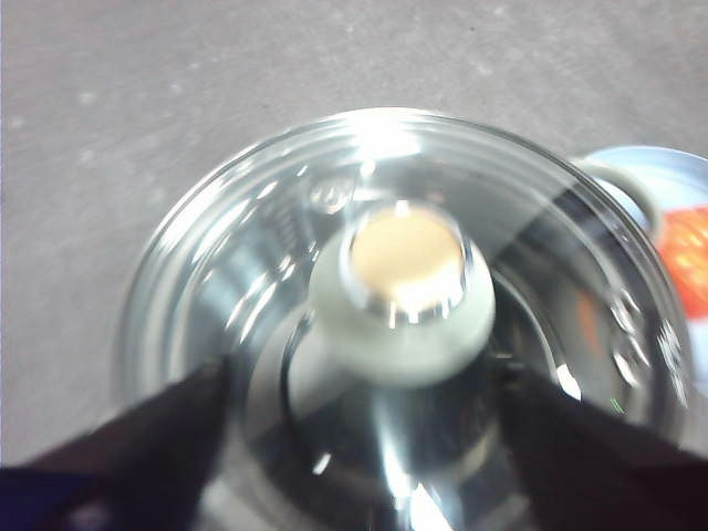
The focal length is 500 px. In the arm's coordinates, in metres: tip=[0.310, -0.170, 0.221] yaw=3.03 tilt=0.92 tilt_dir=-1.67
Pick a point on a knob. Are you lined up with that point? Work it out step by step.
Knob: at (401, 297)
Going straight down, the gripper lands at: (366, 435)
Gap right in the picture ≈ 0.011 m
Gap up in the picture ≈ 0.025 m
Picture right, in the arm's axes = (cos(yaw), sin(yaw)) = (cos(3.03), sin(3.03)) = (-0.994, 0.111)
Picture up, in the arm's axes = (-sin(yaw), cos(yaw)) = (-0.111, -0.994)
Move = gap right × picture right + gap up × picture up = 0.011 × (-0.994, 0.111) + 0.025 × (-0.111, -0.994) = (-0.014, -0.024) m
New position = tip + move = (0.310, -0.170) + (-0.014, -0.024) = (0.296, -0.194) m
Length of the move = √((-0.014)² + (-0.024)²) = 0.028 m
Lined up (within 0.02 m)? 0.028 ≥ 0.02, so no
